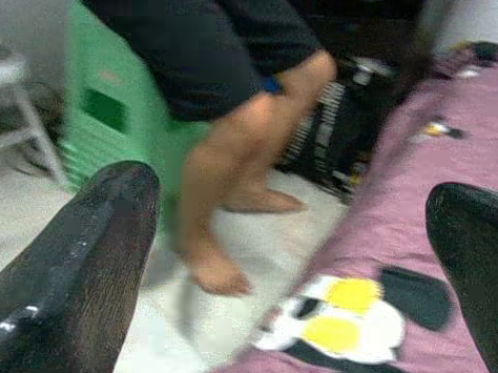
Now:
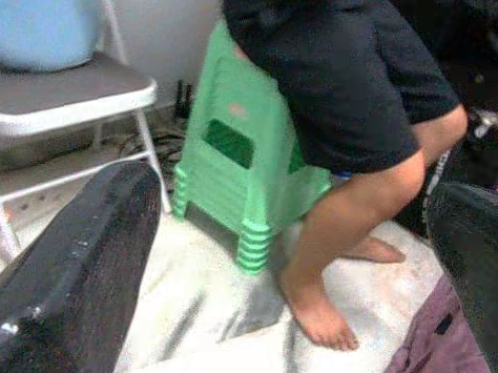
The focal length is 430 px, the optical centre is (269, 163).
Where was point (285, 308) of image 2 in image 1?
[179, 263]
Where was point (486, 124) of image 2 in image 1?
[366, 71]
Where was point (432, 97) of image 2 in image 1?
[291, 45]
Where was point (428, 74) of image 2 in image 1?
[284, 23]
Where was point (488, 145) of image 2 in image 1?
[373, 91]
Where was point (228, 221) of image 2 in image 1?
hidden
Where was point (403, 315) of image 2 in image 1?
[300, 258]
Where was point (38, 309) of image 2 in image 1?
on the gripper
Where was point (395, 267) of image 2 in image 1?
[294, 216]
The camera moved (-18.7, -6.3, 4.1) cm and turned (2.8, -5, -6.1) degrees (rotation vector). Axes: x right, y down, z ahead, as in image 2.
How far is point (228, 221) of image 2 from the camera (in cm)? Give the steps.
Same point in image 1: hidden, so can't triangulate
Estimated depth ≈ 106.4 cm
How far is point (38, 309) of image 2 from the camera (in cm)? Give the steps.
Same point in image 1: it moves with the camera, so can't triangulate
Estimated depth ≈ 5.6 cm
